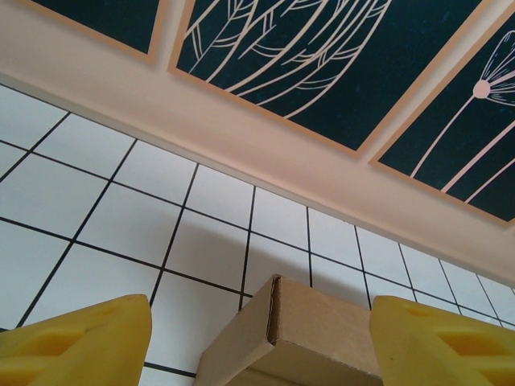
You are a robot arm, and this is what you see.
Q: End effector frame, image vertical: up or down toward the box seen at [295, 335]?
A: down
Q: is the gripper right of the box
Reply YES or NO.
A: NO
